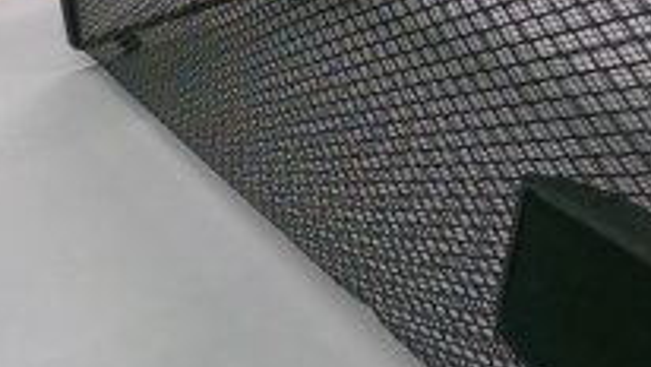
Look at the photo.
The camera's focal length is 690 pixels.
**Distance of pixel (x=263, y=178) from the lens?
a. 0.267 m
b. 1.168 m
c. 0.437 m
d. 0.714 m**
a

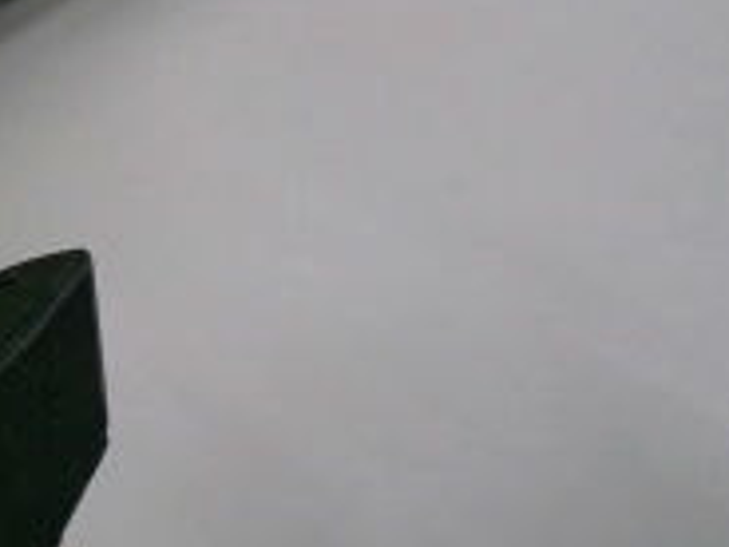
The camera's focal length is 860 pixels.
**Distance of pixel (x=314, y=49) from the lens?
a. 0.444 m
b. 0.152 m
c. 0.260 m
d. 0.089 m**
c

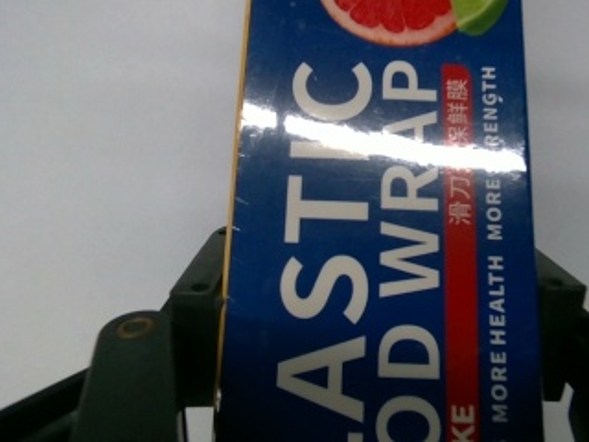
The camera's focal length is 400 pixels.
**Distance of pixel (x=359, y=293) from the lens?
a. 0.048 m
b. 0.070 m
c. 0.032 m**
b

